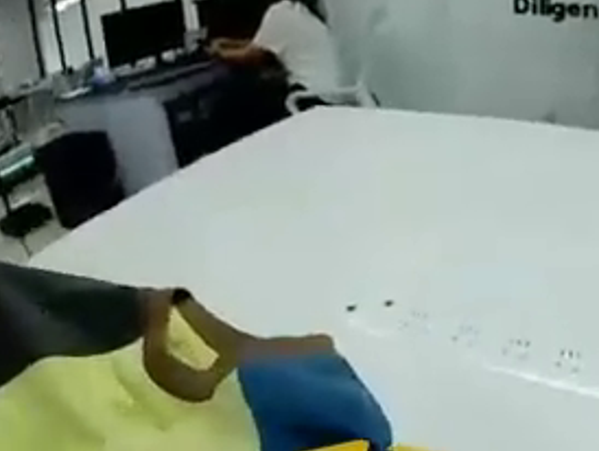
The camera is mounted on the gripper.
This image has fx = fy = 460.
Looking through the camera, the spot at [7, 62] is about 528 centimetres away.
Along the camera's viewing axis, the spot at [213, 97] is 215 centimetres out.
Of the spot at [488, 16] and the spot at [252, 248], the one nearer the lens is the spot at [252, 248].
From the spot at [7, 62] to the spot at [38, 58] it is 50 centimetres.
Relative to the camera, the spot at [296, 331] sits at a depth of 38 centimetres.
